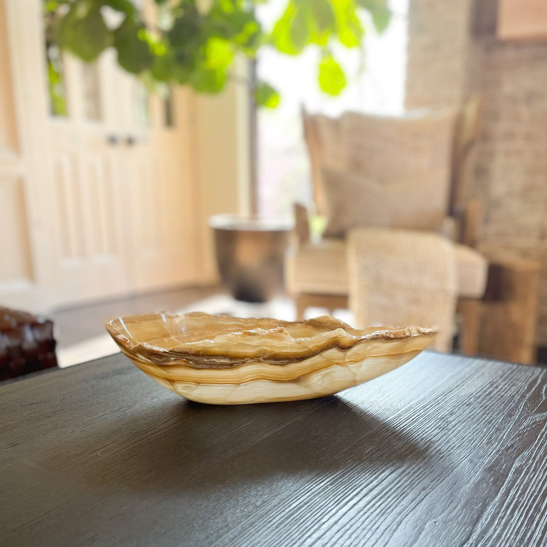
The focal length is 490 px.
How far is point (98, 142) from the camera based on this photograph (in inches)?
115

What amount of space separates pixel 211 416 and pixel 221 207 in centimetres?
295

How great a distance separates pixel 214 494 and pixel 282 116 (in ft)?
10.4

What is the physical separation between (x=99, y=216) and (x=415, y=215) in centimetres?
194

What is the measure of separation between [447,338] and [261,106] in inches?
52.5

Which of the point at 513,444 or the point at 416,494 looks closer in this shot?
the point at 416,494

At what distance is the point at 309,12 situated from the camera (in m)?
1.65

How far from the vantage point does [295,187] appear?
11.2 feet

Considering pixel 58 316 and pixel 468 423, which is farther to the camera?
pixel 58 316

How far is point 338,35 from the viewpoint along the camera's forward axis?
1882 mm

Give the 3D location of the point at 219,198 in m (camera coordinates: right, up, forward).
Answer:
(-0.38, 0.53, 3.46)

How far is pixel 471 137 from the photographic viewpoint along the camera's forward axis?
1974 mm

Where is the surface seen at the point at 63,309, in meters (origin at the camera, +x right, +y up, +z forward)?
(-1.21, -0.20, 2.82)

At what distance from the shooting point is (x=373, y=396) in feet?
2.13

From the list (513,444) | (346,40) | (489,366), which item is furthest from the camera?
(346,40)

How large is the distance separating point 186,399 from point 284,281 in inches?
75.6

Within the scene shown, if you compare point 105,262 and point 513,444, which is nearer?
point 513,444

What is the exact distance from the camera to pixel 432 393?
67 cm

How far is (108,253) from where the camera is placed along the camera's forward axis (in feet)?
10.1

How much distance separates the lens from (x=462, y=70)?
2.35 meters

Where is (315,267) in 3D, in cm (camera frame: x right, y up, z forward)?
(16, 2, 184)

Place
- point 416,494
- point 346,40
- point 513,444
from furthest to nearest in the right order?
point 346,40
point 513,444
point 416,494

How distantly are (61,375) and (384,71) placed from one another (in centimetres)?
266
